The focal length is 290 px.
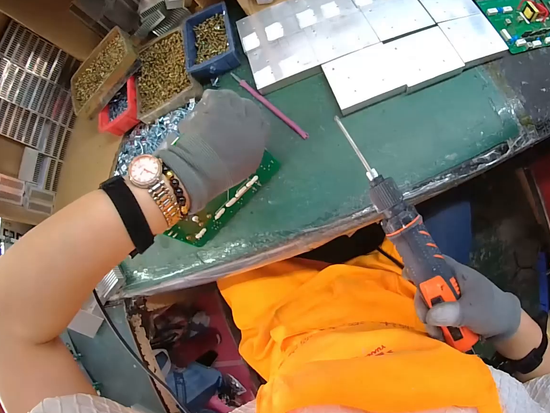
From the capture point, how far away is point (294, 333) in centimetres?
43.5

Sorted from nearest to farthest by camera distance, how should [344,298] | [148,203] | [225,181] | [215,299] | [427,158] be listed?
[148,203] < [225,181] < [427,158] < [344,298] < [215,299]

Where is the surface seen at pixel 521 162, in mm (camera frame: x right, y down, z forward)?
(1041, -147, 909)

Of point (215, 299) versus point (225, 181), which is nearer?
point (225, 181)

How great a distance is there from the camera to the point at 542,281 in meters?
0.771

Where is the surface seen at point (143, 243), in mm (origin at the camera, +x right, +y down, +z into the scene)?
(-117, 35, 240)

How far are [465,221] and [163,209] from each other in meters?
0.519

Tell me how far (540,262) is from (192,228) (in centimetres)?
118.2

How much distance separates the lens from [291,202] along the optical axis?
0.430 meters

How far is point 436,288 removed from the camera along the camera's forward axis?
255 millimetres

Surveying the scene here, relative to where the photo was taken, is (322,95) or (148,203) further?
(322,95)

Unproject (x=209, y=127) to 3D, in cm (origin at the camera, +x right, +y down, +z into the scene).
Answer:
(-6.1, -7.1, 25.9)

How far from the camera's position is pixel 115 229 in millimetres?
216

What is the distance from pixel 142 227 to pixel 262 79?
1.032 ft

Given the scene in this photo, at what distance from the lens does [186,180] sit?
0.842 feet

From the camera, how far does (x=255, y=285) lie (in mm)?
581

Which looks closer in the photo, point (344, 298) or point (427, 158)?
point (427, 158)

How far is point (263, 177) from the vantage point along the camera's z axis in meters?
0.435

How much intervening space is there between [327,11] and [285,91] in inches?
6.51

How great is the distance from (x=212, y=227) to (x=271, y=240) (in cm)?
9.4

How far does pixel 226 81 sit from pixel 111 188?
345 mm

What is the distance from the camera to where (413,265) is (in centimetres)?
26.9

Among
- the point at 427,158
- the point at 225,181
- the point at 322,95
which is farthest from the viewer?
the point at 322,95
